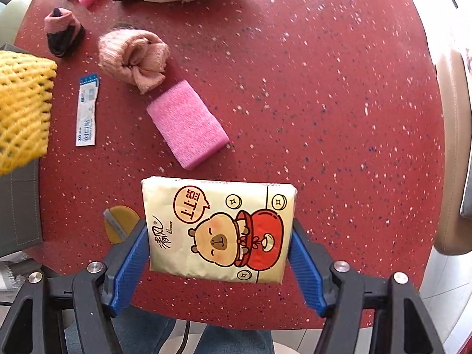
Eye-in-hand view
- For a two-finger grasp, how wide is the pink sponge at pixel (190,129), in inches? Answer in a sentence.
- A grasp on the pink sponge at pixel (190,129) requires a jaw opening of about 1.7 in.
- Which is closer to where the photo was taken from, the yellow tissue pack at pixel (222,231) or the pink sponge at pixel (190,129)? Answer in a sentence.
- Out of the yellow tissue pack at pixel (222,231) and the pink sponge at pixel (190,129), closest to the camera is the yellow tissue pack.
